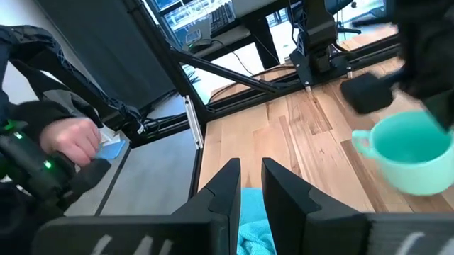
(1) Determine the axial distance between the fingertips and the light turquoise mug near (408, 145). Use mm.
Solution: Something like 214 millimetres.
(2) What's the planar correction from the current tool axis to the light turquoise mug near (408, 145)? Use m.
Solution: The gripper should go 0.255 metres to the right and 0.088 metres down.
